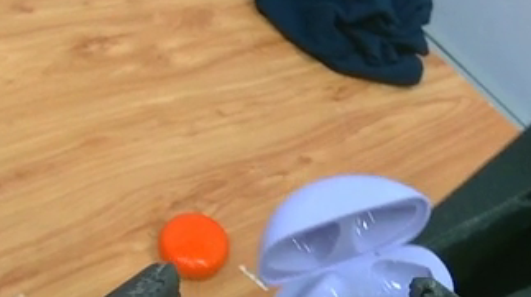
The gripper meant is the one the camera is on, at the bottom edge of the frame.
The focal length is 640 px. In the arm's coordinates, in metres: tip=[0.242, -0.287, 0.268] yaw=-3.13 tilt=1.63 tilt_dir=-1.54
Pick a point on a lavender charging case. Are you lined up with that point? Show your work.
Lavender charging case: at (342, 266)
Spot straight below the gripper: (286, 292)
Gap right in the picture ≈ 0.013 m
Gap up in the picture ≈ 0.008 m
Picture right, in the arm's axes = (cos(yaw), sin(yaw)) = (cos(-3.13), sin(-3.13)) = (-1.000, -0.012)
Picture up, in the arm's axes = (-sin(yaw), cos(yaw)) = (0.012, -1.000)
Move = gap right × picture right + gap up × picture up = 0.013 × (-1.000, -0.012) + 0.008 × (0.012, -1.000) = (-0.013, -0.008) m
Target = tip + move = (0.242, -0.287) + (-0.013, -0.008) = (0.229, -0.295) m
Distance to move = √((-0.013)² + (-0.008)²) = 0.015 m
Lined up (within 0.02 m)? 0.015 < 0.02, so yes
